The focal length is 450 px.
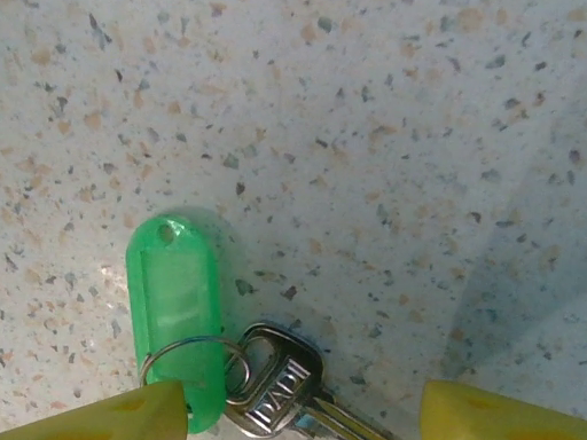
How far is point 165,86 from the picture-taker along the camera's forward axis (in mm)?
91

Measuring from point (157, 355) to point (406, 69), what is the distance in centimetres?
7.8

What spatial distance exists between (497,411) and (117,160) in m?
0.09

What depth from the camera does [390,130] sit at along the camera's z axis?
0.284 feet

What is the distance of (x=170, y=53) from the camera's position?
90mm

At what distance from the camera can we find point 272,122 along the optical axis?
0.293 feet

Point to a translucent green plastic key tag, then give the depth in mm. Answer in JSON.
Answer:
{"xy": [173, 303], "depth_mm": 95}

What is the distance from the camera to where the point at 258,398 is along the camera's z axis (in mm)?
98

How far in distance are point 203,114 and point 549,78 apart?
2.57 inches

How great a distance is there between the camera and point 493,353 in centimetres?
9.1

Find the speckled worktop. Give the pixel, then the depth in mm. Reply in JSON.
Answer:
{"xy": [443, 130], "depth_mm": 85}

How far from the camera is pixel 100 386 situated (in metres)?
0.10

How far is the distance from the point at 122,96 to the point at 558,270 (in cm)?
9.4

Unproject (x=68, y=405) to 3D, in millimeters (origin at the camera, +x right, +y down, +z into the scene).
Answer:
(-55, 45, 107)

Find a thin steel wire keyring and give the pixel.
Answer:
(196, 342)

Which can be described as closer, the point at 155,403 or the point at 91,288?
the point at 155,403

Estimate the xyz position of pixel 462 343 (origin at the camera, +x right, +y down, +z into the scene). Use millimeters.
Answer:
(35, 26, 92)

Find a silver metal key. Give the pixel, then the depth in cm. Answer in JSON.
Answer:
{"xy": [283, 393], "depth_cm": 9.7}

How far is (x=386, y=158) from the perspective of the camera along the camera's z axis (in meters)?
0.09
